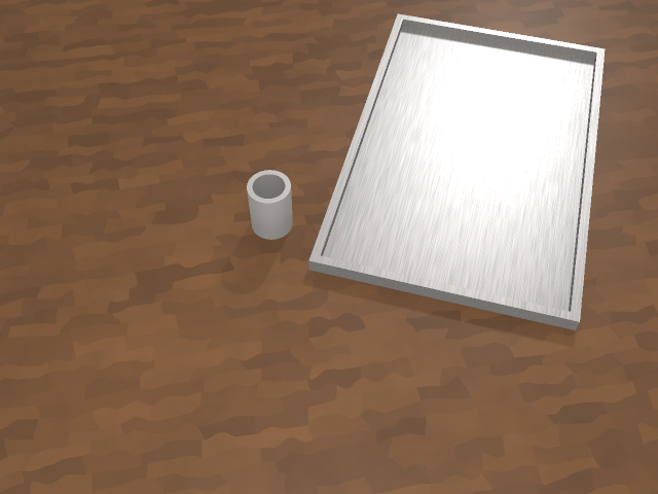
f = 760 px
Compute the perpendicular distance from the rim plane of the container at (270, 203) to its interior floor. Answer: 0.037 meters
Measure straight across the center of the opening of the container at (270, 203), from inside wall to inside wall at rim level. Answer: 0.023 meters
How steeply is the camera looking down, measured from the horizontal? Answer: 53°
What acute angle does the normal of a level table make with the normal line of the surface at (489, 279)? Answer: 0°
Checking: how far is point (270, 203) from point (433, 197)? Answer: 0.133 meters
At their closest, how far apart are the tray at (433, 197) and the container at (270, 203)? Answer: 0.023 meters
